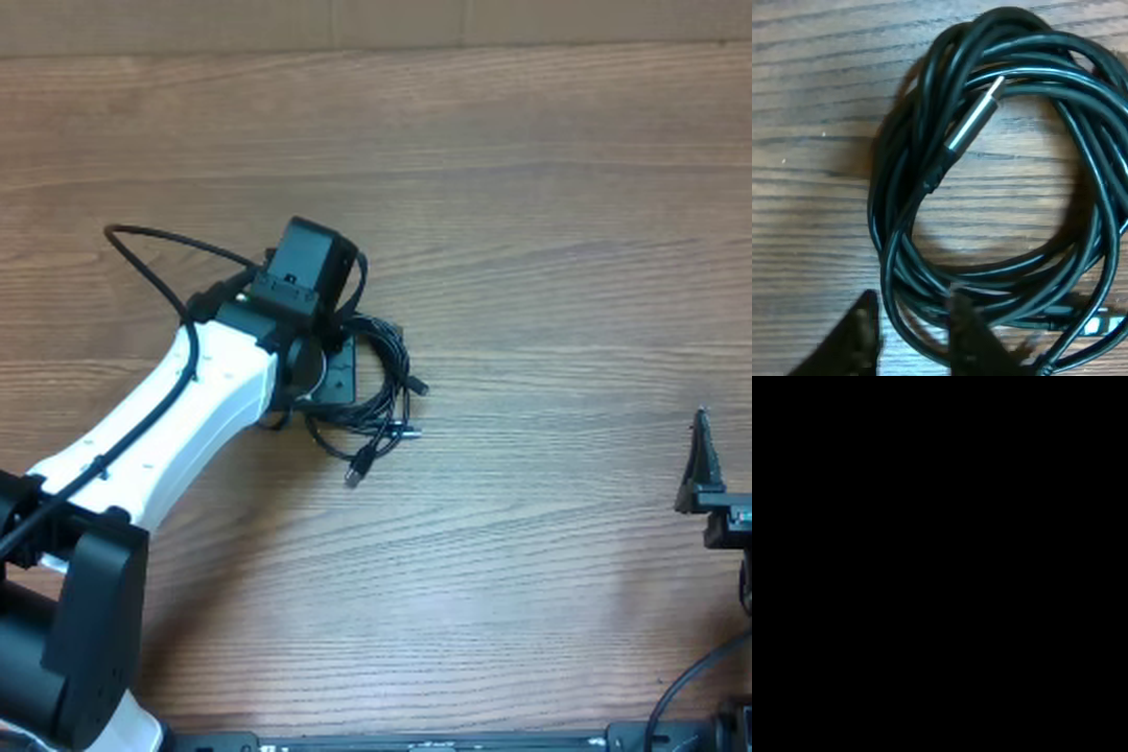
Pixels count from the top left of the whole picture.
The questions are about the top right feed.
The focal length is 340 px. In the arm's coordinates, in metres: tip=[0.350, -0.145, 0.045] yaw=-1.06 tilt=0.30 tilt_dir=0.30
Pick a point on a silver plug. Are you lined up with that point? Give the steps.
Silver plug: at (975, 109)
Spot straight below the gripper: (909, 258)
Error right in the image ≈ 0.021 m
Error up in the image ≈ 0.057 m
Image right, in the arm's axes = (cos(yaw), sin(yaw)) = (cos(-1.06), sin(-1.06)) = (0.489, -0.872)
Image up, in the arm's axes = (-sin(yaw), cos(yaw)) = (0.872, 0.489)
Move = error right · image right + error up · image up = 0.021 · (0.489, -0.872) + 0.057 · (0.872, 0.489) = (0.060, 0.010) m
Goal = tip + move = (0.350, -0.145) + (0.060, 0.010) = (0.410, -0.135) m
Length of the move = √(0.060² + 0.010²) = 0.061 m
Lined up (within 0.02 m)? 0.061 ≥ 0.02, so no
